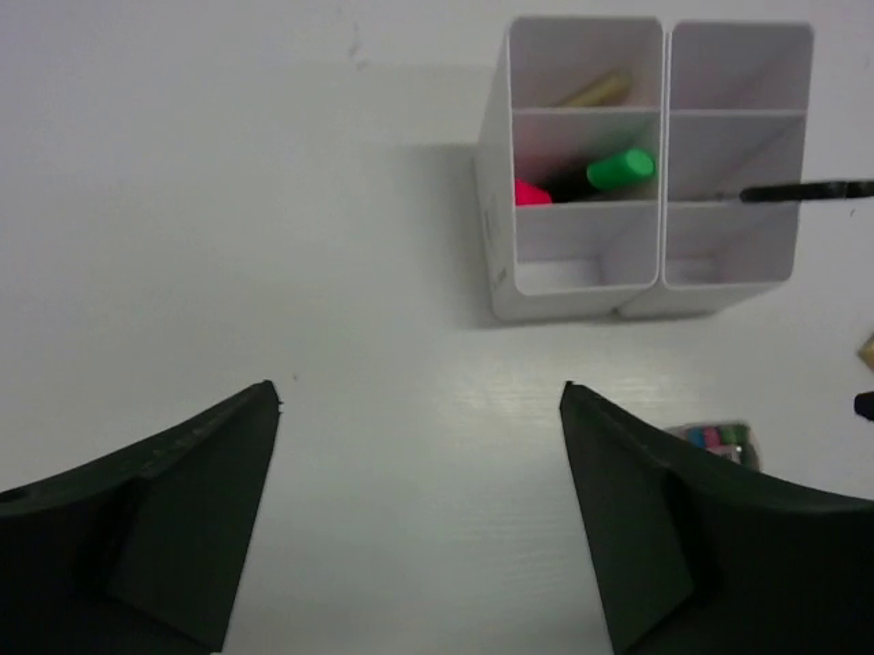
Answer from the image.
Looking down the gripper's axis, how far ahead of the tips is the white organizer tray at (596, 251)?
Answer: Around 21.4 centimeters forward.
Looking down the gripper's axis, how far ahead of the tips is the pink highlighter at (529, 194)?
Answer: Around 19.8 centimeters forward.
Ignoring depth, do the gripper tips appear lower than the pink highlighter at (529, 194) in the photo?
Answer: Yes.
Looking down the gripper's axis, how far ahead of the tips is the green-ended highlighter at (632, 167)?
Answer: Around 19.3 centimeters forward.
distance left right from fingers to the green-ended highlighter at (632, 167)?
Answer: Estimate: 12.1 centimeters to the right.
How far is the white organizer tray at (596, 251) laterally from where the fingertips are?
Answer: Close to 12.2 centimeters to the right.
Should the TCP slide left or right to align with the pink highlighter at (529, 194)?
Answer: Pretty sure it's right.
